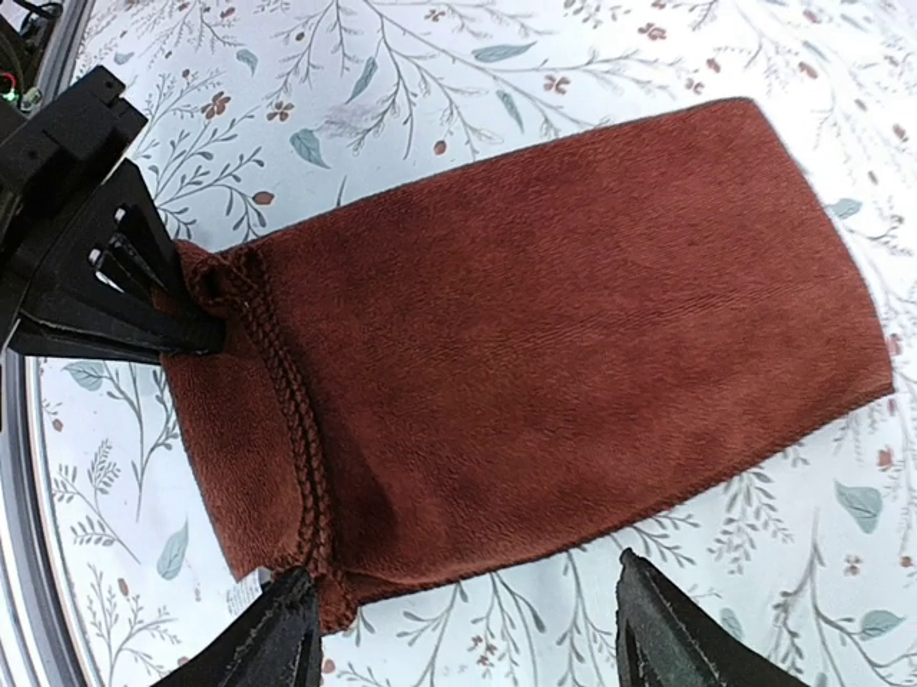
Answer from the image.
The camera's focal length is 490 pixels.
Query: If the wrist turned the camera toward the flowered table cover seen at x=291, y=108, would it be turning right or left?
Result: left
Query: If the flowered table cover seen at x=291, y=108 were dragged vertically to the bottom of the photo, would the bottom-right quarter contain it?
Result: no
